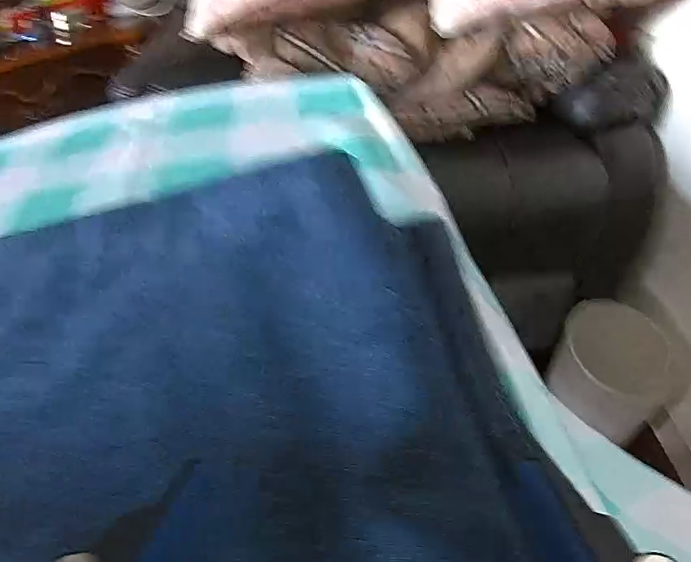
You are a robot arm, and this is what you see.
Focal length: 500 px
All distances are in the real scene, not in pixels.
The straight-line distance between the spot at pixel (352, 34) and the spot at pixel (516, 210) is 34.0 cm.
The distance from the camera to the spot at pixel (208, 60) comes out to 62.1 cm.
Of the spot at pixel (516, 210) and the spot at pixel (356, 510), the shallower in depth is the spot at pixel (356, 510).
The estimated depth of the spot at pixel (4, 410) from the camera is 14.7 cm.
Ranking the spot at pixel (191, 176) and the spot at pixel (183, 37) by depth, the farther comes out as the spot at pixel (183, 37).
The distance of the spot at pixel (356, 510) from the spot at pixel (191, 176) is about 27.3 cm.
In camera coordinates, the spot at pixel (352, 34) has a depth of 64.3 cm.
